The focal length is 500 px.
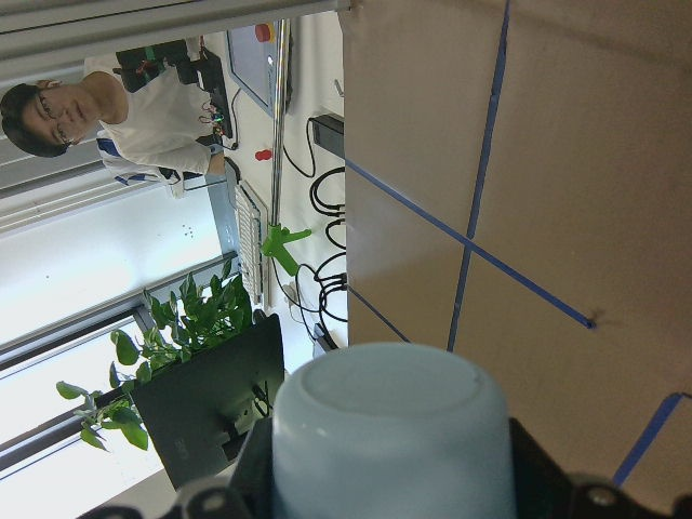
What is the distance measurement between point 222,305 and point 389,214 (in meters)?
2.476

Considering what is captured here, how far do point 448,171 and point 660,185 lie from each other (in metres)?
0.220

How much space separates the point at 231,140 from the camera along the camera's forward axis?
4.099 ft

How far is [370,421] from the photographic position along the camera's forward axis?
10.0cm

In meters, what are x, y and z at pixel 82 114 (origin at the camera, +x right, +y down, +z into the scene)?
(-0.699, -0.383, 1.320)

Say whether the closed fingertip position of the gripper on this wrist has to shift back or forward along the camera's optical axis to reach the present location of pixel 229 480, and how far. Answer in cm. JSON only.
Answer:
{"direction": "back", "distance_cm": 4.4}

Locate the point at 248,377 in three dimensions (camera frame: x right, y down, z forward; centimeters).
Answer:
(-21.7, 25.6, 108.9)

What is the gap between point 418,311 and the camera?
70.8 centimetres

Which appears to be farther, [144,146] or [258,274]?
[144,146]

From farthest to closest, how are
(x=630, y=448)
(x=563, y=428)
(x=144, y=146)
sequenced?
1. (x=144, y=146)
2. (x=563, y=428)
3. (x=630, y=448)

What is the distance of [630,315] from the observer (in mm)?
428

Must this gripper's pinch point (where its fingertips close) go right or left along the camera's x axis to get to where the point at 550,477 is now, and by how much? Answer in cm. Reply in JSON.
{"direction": "right", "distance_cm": 3.5}

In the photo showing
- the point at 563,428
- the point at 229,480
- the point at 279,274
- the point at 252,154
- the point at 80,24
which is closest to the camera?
the point at 229,480

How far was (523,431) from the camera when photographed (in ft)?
0.458

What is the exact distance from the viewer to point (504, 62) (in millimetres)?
435

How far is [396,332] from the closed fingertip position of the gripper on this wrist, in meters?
0.631

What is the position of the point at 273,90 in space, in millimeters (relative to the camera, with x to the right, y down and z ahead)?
(-134, -302, 897)

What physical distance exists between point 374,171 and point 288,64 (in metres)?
0.300

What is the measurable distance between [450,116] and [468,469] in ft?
1.506

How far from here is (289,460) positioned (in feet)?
0.356

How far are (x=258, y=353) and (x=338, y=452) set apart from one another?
999 mm

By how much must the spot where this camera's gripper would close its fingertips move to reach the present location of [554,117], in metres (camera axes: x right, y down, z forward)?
(0.158, -0.175, 0.254)

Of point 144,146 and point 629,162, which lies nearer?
point 629,162

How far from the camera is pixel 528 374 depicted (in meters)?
0.567

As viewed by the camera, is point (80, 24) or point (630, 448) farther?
point (630, 448)

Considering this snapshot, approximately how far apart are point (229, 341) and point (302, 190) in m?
0.333

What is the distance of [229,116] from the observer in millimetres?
1199
